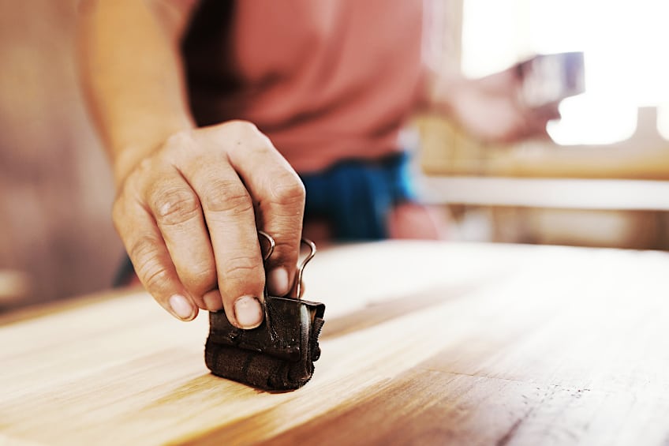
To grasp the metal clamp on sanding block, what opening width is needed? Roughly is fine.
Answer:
0.04 m
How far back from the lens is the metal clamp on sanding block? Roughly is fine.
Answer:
0.37 m
